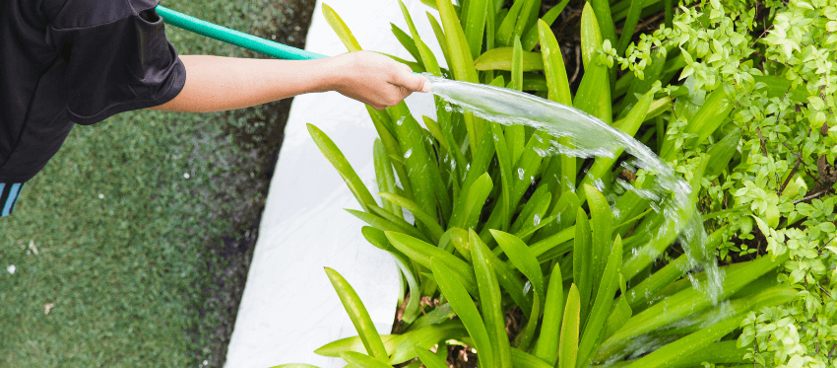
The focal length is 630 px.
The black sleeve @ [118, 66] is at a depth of 651mm.
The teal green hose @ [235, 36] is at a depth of 825mm.
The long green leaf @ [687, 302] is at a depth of 900mm.
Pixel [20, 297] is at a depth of 1229mm.
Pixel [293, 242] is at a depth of 1237mm.
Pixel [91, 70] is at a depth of 640mm.
